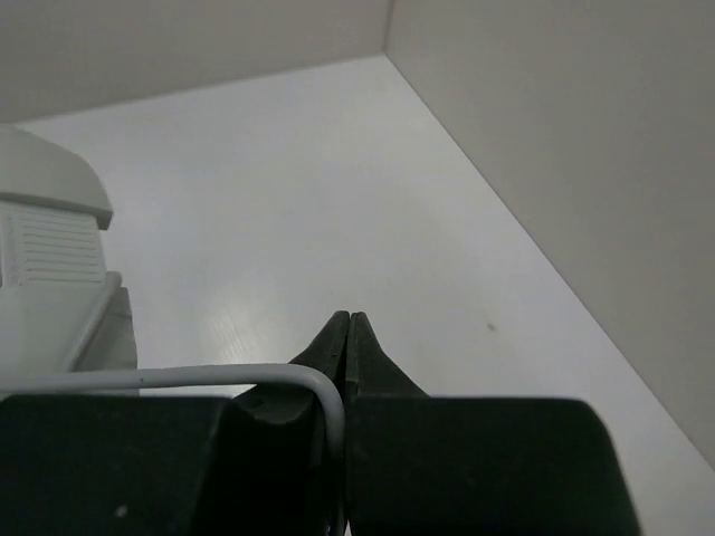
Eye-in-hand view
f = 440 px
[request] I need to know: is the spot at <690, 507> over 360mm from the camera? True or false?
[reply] True.
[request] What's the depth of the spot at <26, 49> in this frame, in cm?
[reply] The estimated depth of the spot at <26, 49> from the camera is 58.1cm.
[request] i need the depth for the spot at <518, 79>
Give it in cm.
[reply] Measured from the camera, the spot at <518, 79> is 57.9cm away.
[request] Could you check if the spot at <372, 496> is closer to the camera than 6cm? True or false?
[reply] True.
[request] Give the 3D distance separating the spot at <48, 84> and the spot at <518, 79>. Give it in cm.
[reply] As the crow flies, the spot at <48, 84> to the spot at <518, 79> is 66.4cm.
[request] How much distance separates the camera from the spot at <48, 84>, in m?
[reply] The camera is separated from the spot at <48, 84> by 0.626m.
